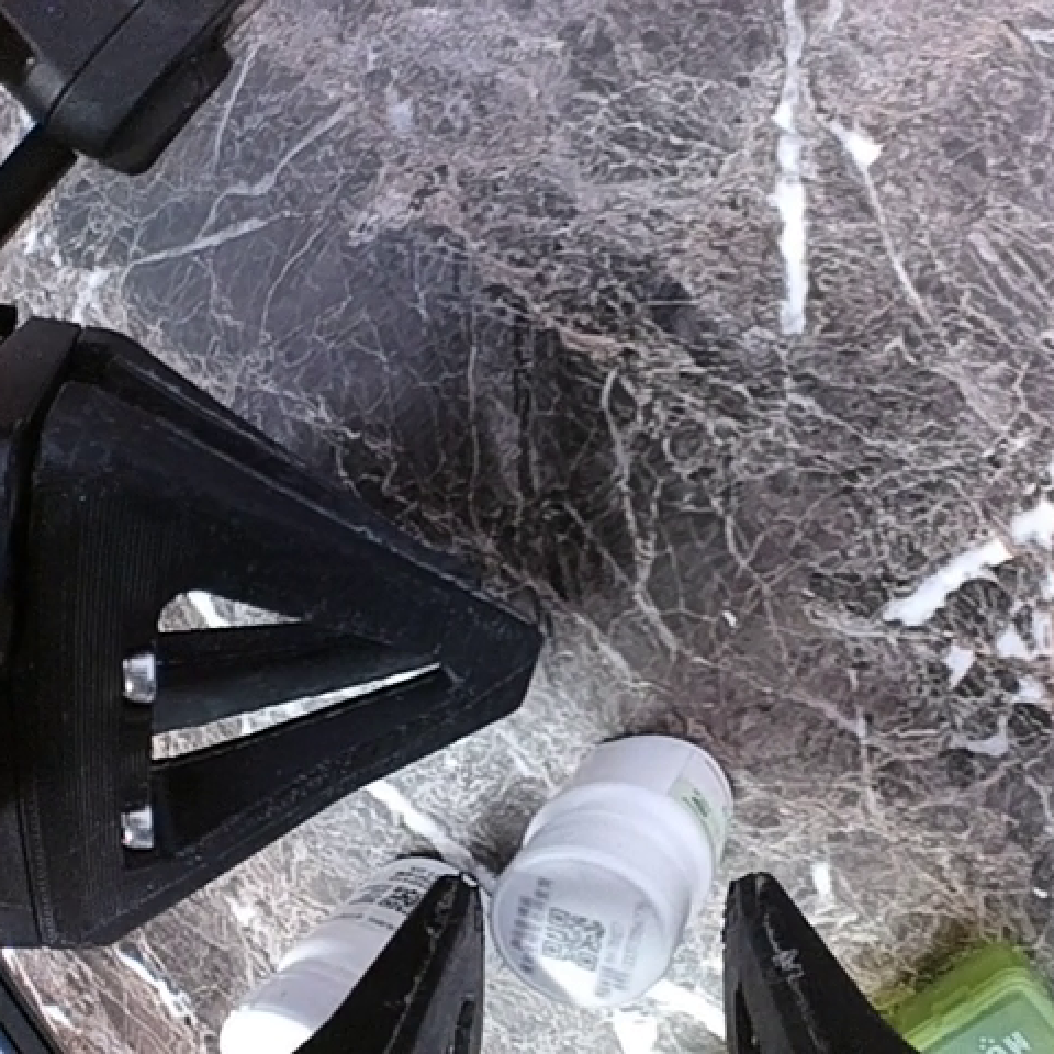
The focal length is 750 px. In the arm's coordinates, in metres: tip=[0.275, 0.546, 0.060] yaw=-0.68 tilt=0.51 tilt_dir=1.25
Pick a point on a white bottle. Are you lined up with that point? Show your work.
White bottle: at (604, 888)
Going straight down, the gripper lands at: (603, 910)
Gap right in the picture ~ 0.002 m
Gap up in the picture ~ 0.008 m
Picture right, in the arm's axes = (cos(yaw), sin(yaw)) = (cos(-0.68), sin(-0.68)) = (0.778, -0.629)
Picture up, in the arm's axes = (-sin(yaw), cos(yaw)) = (0.629, 0.778)
Move = gap right * picture right + gap up * picture up = 0.002 * (0.778, -0.629) + 0.008 * (0.629, 0.778) = (0.007, 0.005) m
Goal = tip + move = (0.275, 0.546) + (0.007, 0.005) = (0.282, 0.551) m
Length of the move = sqrt(0.007**2 + 0.005**2) = 0.009 m
Lined up (within 0.02 m)? 0.009 < 0.02, so yes
